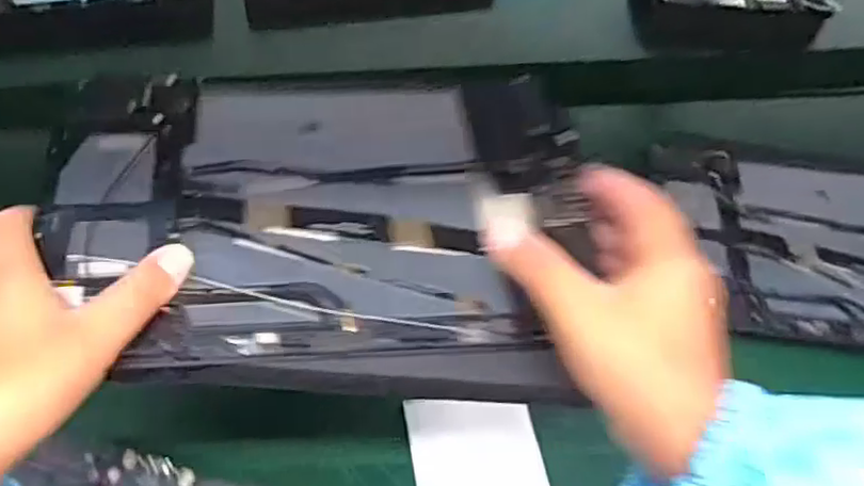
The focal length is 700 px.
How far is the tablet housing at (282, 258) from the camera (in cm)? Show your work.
Opposite edges: (38, 236), (586, 236)
Actual size ≈ 24.5 cm
Size in the image = 586 - 38 = 548 px
Distance = focal length × actual size / size in the image = 700 × 24.5 / 548 = 31.3 cm
